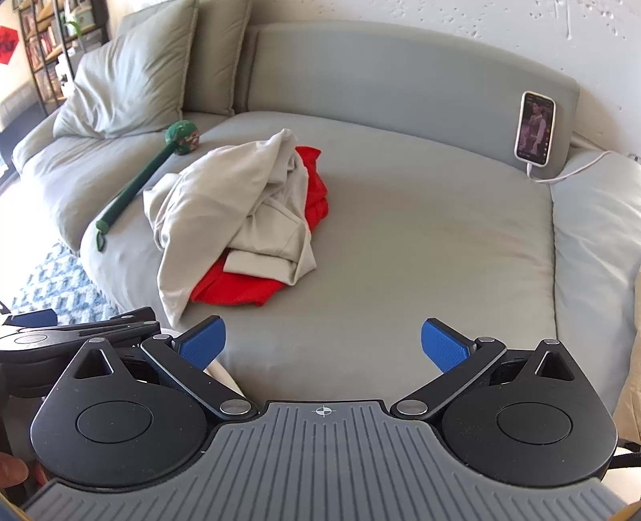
sensor-to-phone @ (535, 128) distance: 19.3 inches
the red garment @ (240, 291) observed depth: 12.1 inches
the green massage hammer @ (140, 180) distance from lens: 19.1 inches
the spot at pixel (488, 83) z-depth: 20.2 inches
front-most of the spot at pixel (293, 488), the crumpled light grey garment @ (224, 200): The spot at pixel (293, 488)
